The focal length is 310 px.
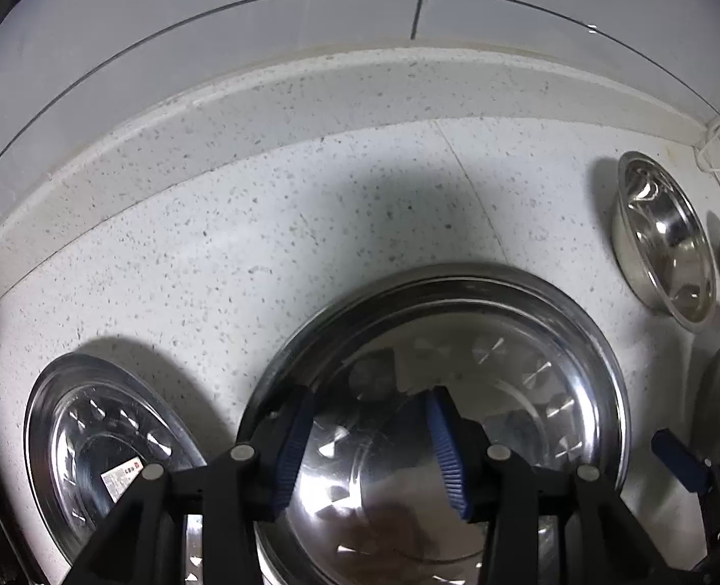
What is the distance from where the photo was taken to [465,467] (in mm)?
72

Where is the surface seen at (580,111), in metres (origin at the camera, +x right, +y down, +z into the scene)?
(0.190, -0.164, 0.191)

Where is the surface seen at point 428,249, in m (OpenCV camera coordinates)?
(0.036, -0.023, 0.163)

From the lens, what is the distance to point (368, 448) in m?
0.126

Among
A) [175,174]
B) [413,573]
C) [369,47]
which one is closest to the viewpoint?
[413,573]

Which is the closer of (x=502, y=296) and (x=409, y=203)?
(x=502, y=296)

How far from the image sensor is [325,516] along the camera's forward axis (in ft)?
0.383

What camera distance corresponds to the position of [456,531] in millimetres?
114

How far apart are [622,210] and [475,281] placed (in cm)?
11.5

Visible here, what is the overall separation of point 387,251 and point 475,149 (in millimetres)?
100

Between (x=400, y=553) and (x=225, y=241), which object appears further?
(x=225, y=241)

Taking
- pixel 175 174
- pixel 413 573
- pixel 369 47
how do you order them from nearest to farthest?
1. pixel 413 573
2. pixel 369 47
3. pixel 175 174

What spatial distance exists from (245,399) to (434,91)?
0.205m

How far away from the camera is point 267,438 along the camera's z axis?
0.085 meters

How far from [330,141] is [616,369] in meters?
0.207

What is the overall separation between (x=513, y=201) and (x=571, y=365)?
0.106 m

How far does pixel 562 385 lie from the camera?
0.410ft

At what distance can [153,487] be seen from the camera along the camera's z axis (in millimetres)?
58

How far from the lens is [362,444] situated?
0.126 metres

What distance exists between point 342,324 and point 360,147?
0.115 metres

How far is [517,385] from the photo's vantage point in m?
0.131

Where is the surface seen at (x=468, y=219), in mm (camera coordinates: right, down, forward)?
(62, -42, 169)
